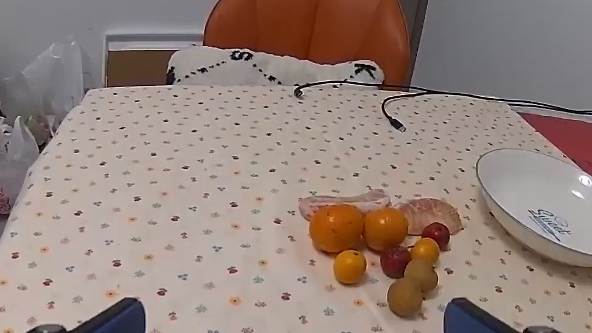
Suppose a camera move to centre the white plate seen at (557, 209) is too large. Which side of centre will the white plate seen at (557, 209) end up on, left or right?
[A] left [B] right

[A]

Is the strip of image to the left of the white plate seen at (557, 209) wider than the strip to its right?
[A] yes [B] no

[A]

